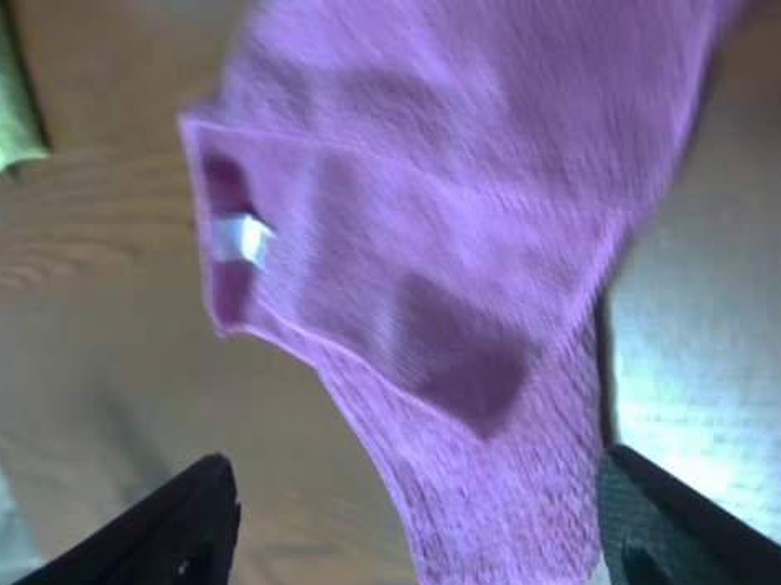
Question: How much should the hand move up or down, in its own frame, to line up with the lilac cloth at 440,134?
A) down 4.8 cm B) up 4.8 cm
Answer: B) up 4.8 cm

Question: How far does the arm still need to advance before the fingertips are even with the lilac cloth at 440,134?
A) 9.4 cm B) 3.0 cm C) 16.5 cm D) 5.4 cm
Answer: A) 9.4 cm

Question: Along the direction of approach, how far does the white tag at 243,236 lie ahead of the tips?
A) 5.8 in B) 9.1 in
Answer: A) 5.8 in

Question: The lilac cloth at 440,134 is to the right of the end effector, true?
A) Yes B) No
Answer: A) Yes

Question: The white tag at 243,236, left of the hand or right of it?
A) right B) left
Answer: B) left

